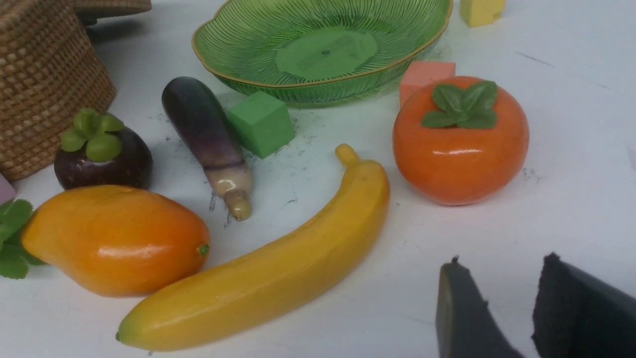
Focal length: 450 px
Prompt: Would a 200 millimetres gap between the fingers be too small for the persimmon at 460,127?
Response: No.

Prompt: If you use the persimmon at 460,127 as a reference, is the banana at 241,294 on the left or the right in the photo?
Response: left

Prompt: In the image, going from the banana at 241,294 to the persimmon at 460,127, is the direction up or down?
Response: up

